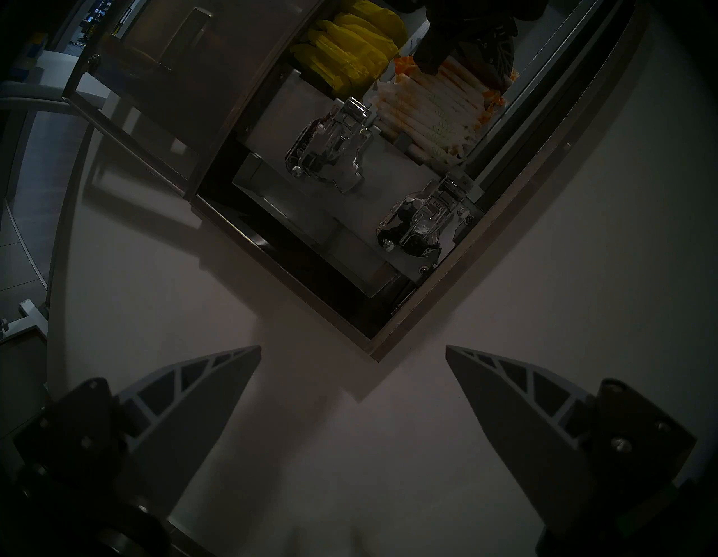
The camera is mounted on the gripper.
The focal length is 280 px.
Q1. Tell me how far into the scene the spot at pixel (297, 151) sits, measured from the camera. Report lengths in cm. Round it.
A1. Around 28 centimeters.

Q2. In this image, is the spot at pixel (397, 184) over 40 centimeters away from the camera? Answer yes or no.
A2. No.

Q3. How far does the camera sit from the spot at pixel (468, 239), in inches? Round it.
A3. Around 10 inches.

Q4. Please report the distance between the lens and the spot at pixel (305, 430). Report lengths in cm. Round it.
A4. Around 41 centimeters.

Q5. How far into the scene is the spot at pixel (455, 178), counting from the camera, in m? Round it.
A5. Around 0.27 meters.

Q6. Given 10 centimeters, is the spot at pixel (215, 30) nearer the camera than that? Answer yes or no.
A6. No.

